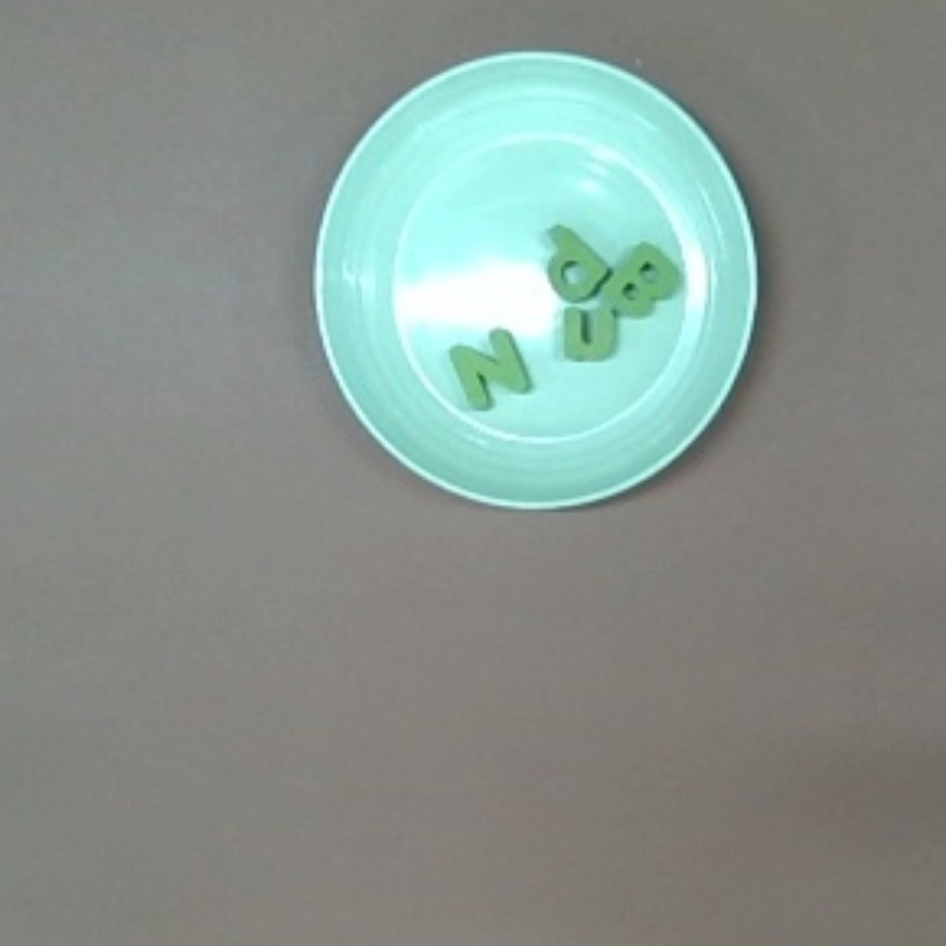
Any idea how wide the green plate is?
Something like 20.0 cm.
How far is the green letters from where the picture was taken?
58.6 cm, roughly.
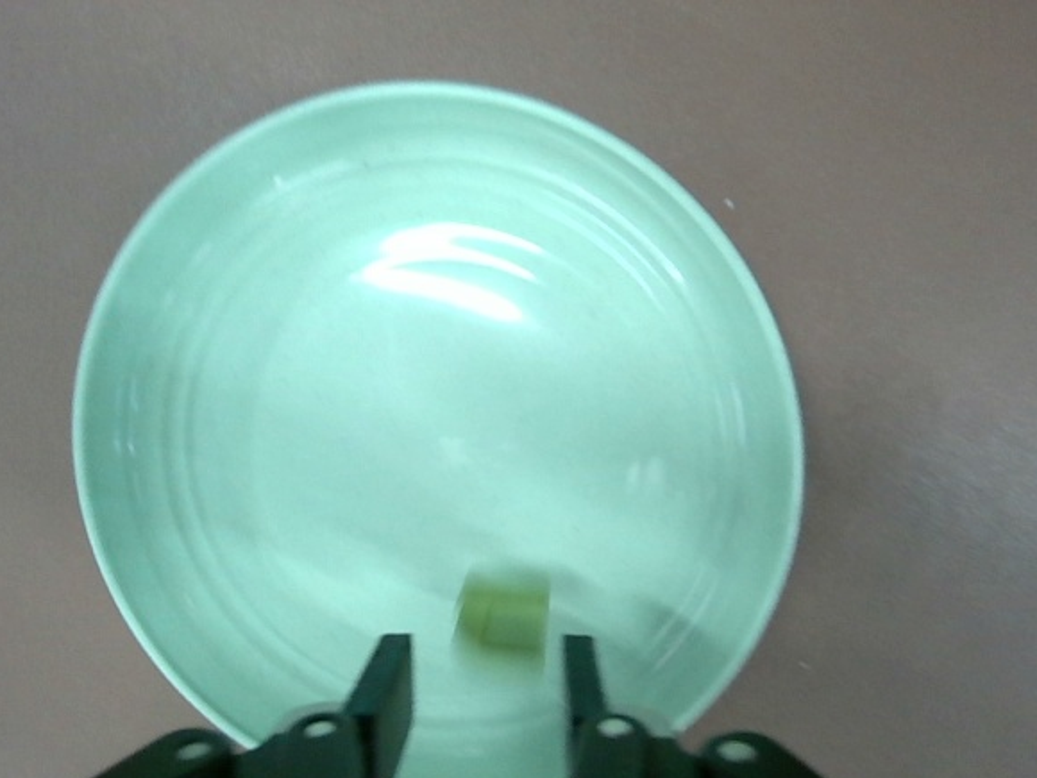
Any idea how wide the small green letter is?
Something like 2.6 cm.
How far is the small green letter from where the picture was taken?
20.4 cm, roughly.
